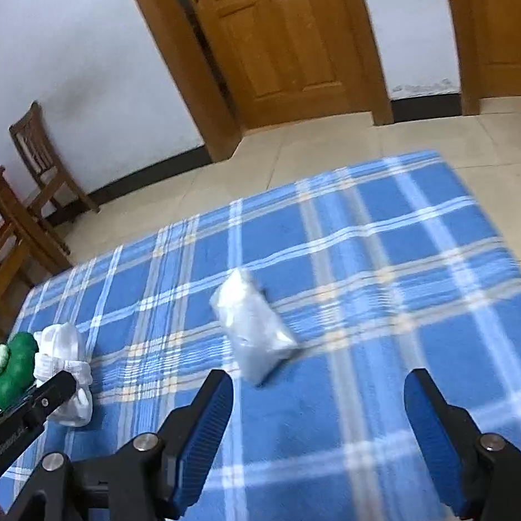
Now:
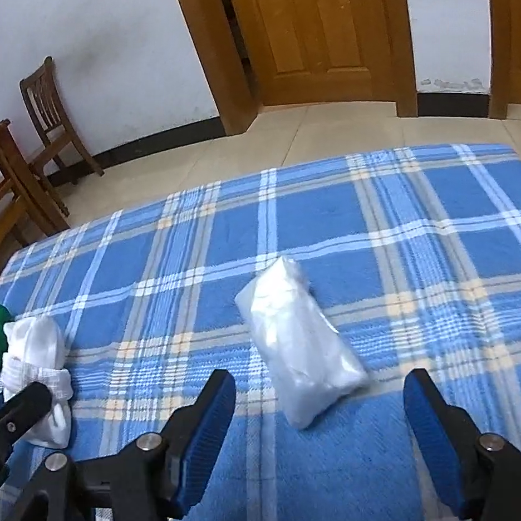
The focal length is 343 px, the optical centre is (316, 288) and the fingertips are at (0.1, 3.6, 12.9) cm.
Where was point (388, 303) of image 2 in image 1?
[319, 292]
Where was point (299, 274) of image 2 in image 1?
[251, 278]
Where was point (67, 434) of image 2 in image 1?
[89, 411]
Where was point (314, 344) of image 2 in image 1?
[257, 324]
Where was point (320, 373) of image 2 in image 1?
[261, 343]
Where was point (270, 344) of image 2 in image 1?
[229, 326]
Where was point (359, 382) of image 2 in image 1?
[291, 347]
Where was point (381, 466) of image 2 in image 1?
[311, 407]
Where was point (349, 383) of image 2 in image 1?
[282, 348]
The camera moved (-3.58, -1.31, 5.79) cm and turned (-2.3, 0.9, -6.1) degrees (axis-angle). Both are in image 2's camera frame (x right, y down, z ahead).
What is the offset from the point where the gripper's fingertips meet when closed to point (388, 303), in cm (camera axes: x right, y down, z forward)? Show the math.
Same point in image 1: (319, 292)
Lens distortion: small
Corrected for the turn = (319, 292) rotated by (2.3, -0.9, 6.1) degrees = (314, 278)
Disparity in x = 314 − 388 = -74 px
Pixels from centre = 314 − 316 = -2 px
Depth = (focal length × move right − pixels from centre × move ahead) ÷ disparity = (343 × (-3.58) − (-2) × 5.79) ÷ (-74) = (-1227.94 − (-11.58)) ÷ (-74) = -1216.36 ÷ (-74) = 16.4 cm
Right of the camera = (x − centre x) × depth ÷ focal length = (388 − 316) × 16.4 ÷ 343 = 3.4 cm
Down from the camera = (y − centre y) × depth ÷ focal length = (303 − 288) × 16.4 ÷ 343 = 0.7 cm
From the fingertips = (right, down, depth) − fingertips = (3.4, 0.7, 16.4) − (0.1, 3.6, 12.9) = (3.3, -2.9, 3.5) cm
Would the fingertips close on that exact spot? no
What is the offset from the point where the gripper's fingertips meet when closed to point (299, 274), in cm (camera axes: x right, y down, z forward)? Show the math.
Same point in image 1: (251, 278)
Lens distortion: small
Corrected for the turn = (251, 278) rotated by (2.3, -0.9, 6.1) degrees = (247, 257)
Disparity in x = 247 − 299 = -52 px
Pixels from centre = 247 − 316 = -69 px
Depth = (focal length × move right − pixels from centre × move ahead) ÷ disparity = (343 × (-3.58) − (-69) × 5.79) ÷ (-52) = (-1227.94 − (-399.51)) ÷ (-52) = -828.43 ÷ (-52) = 15.9 cm
Right of the camera = (x − centre x) × depth ÷ focal length = (299 − 316) × 15.9 ÷ 343 = -0.8 cm
Down from the camera = (y − centre y) × depth ÷ focal length = (274 − 288) × 15.9 ÷ 343 = -0.6 cm
From the fingertips = (right, down, depth) − fingertips = (-0.8, -0.6, 15.9) − (0.1, 3.6, 12.9) = (-0.9, -4.2, 3.0) cm
Would the fingertips close on that exact spot? no
